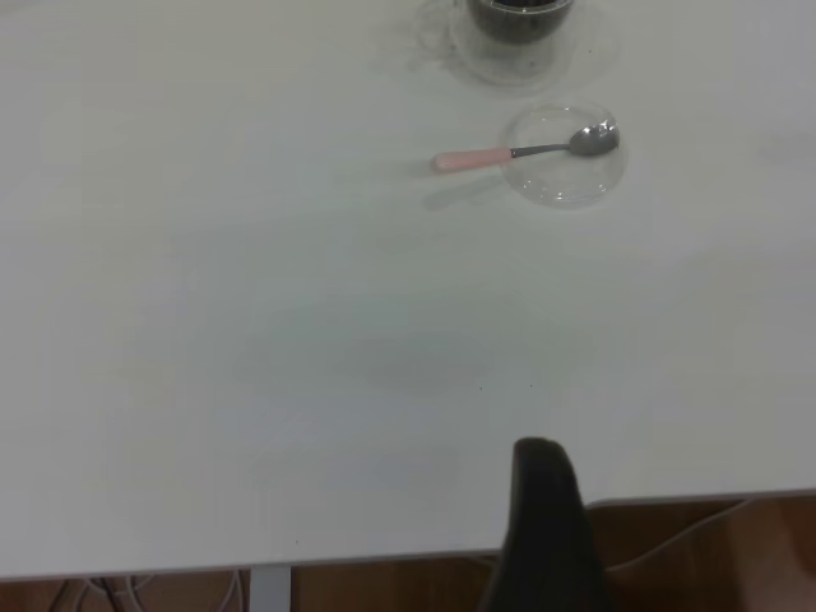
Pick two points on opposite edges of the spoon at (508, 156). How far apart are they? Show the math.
Real span ≈ 13.2 cm
Edge pixels: (439, 170), (619, 135)
Span in the image = √((619 - 439)² + (170 - 135)²) = 183 px
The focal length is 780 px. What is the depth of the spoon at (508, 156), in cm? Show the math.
Depth = focal length · real span / span in the image = 780 · 13.2 / 183 = 56.3 cm
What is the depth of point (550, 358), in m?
0.499
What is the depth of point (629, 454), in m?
0.474
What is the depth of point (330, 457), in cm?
47.4
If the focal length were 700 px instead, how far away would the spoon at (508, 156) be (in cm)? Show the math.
Depth = focal length · real span / span in the image = 700 · 13.2 / 183 = 50.5 cm
